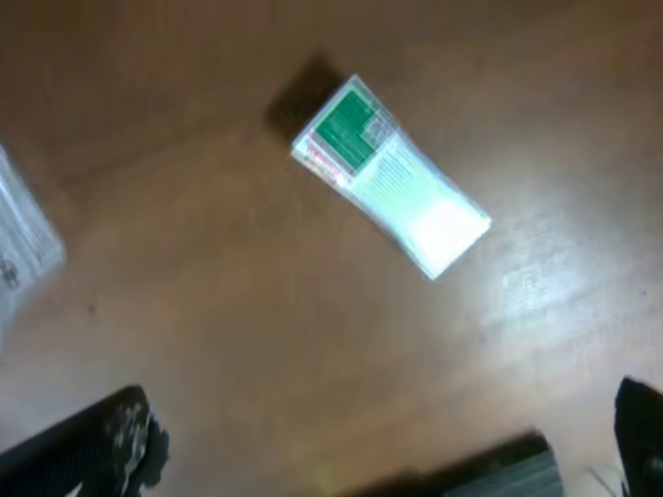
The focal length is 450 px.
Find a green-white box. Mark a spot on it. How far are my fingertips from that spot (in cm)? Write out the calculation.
Where the fingertips would meet: at (365, 411), depth: about 9.5 cm
Green-white box: at (391, 177), depth: about 25.7 cm
Ahead = object depth - fingertip depth = 25.7 - 9.5 = 16.2 cm
Right of the fingertips: about 1.5 cm
Down from the fingertips: about -7.5 cm
Total distance = sqrt(ahead^2 + right^2 + down^2) = sqrt(16.2^2 + 1.5^2 + (-7.5)^2) = 17.9 cm
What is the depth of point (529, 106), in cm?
28.4
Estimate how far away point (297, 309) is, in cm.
31.2
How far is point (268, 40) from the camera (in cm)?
25.0
